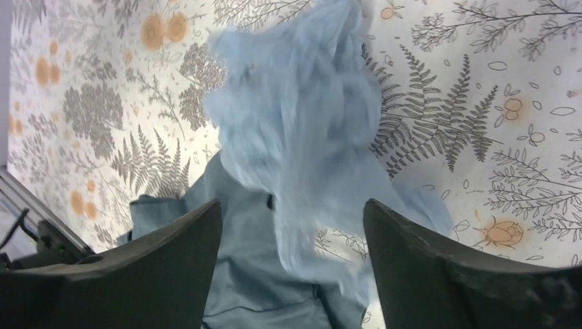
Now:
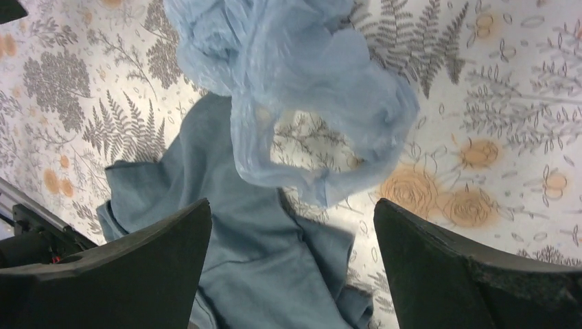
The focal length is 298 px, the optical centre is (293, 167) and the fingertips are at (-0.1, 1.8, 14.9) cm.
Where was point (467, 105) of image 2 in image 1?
[492, 184]
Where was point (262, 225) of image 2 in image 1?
[278, 275]
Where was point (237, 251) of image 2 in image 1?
[251, 298]
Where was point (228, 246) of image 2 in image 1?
[243, 292]
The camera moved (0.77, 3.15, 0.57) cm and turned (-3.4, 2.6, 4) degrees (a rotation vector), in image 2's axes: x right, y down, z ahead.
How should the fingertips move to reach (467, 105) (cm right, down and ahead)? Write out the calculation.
Match in image 1: (492, 184)
Lens distortion: small
Corrected for the turn = (492, 184) rotated by (3.4, -2.6, -4) degrees = (473, 153)
Disparity in y = 153 - 105 = 48 px
Pixels from centre = 153 - 167 = -14 px
Depth = (focal length × move down - pixels from centre × move ahead) / disparity = (298 × 3.15 - (-14) × 0.57) / 48 = (938.7 - (-7.98)) / 48 = 946.68 / 48 = 19.7 cm
Right of the camera = (x - centre x) × depth / focal length = (467 - 293) × 19.7 / 298 = 11.5 cm
Down from the camera = (y - centre y) × depth / focal length = (105 - 167) × 19.7 / 298 = -4.1 cm
From the fingertips = (right, down, depth) - fingertips = (11.5, -4.1, 19.7) - (-0.1, 1.8, 14.9) = (11.6, -5.9, 4.8) cm
Is that point where the fingertips would close? no
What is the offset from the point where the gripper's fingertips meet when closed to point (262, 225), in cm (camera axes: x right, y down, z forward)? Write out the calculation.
Match in image 1: (278, 275)
Lens distortion: small
Corrected for the turn = (278, 275) rotated by (3.4, -2.6, -4) degrees = (272, 257)
Disparity in y = 257 - 225 = 32 px
Pixels from centre = 257 - 167 = 90 px
Depth = (focal length × move down - pixels from centre × move ahead) / disparity = (298 × 3.15 - 90 × 0.57) / 32 = (938.7 - 51.3) / 32 = 887.4 / 32 = 27.7 cm
Right of the camera = (x - centre x) × depth / focal length = (262 - 293) × 27.7 / 298 = -2.9 cm
Down from the camera = (y - centre y) × depth / focal length = (225 - 167) × 27.7 / 298 = 5.4 cm
From the fingertips = (right, down, depth) - fingertips = (-2.9, 5.4, 27.7) - (-0.1, 1.8, 14.9) = (-2.8, 3.6, 12.8) cm
Is that point where the fingertips would close? no
